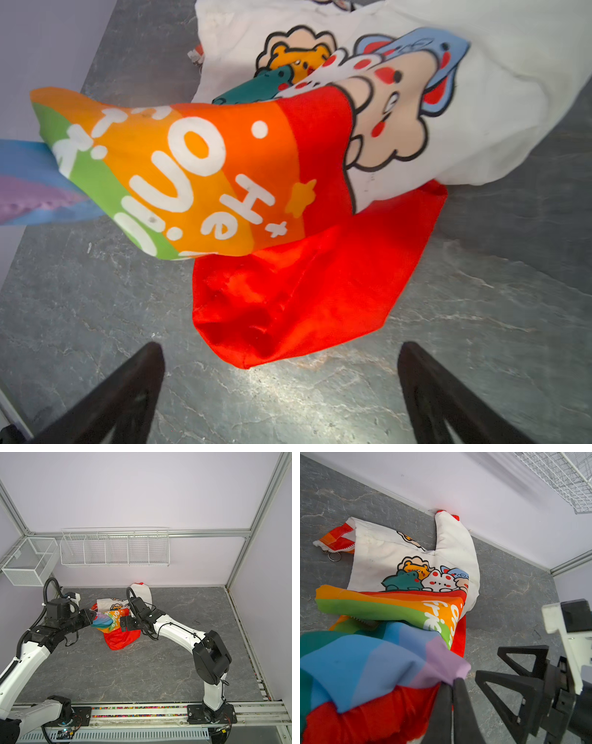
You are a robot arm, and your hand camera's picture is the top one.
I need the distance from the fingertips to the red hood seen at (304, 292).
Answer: That's about 5 inches.
